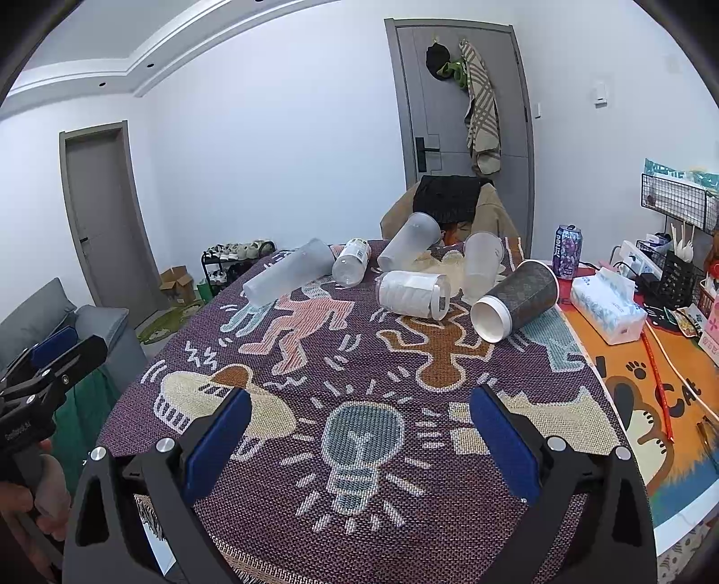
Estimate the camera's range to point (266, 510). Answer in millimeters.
179
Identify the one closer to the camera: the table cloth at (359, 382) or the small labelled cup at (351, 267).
table cloth
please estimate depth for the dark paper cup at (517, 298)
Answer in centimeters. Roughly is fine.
32
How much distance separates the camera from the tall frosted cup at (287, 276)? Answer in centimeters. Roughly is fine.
54
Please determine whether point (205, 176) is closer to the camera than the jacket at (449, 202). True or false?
False.
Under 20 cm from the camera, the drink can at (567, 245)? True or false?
False.
